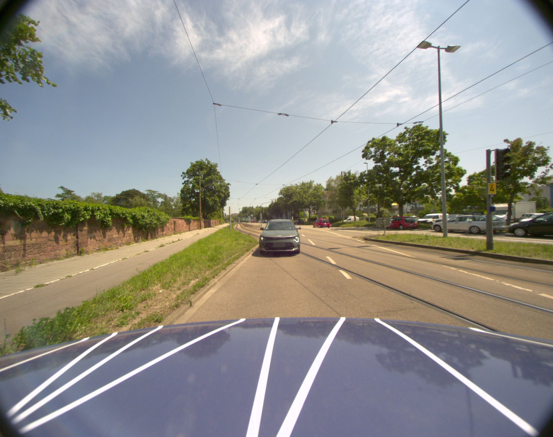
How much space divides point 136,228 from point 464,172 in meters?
29.7

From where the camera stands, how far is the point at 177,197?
2965 inches

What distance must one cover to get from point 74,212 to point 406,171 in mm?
28475

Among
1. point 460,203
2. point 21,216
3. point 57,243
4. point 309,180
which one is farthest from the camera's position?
point 309,180

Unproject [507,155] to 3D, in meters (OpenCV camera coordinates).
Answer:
(16.40, -4.68, 13.85)

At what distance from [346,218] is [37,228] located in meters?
51.7

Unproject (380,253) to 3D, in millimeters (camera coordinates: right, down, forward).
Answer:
(4718, 1487, 8878)

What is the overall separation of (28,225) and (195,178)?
41015 millimetres

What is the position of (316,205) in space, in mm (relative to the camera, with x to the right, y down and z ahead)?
(10700, -4294, 53828)

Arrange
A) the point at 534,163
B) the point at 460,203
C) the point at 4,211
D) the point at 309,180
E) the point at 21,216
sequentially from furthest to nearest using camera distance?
1. the point at 309,180
2. the point at 460,203
3. the point at 534,163
4. the point at 21,216
5. the point at 4,211

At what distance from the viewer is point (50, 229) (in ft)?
25.3

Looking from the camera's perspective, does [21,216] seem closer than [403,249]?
Yes

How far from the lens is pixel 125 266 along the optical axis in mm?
7373

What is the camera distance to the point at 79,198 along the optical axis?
70843 mm

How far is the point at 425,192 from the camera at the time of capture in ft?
73.5

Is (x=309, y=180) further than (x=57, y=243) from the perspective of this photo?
Yes

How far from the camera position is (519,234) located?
12144 millimetres

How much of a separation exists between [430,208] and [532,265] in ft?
192

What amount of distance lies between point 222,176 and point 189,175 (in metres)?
7.42

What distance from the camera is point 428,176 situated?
70.0 feet

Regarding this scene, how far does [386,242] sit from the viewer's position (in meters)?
10.8

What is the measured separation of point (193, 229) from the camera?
3114 cm
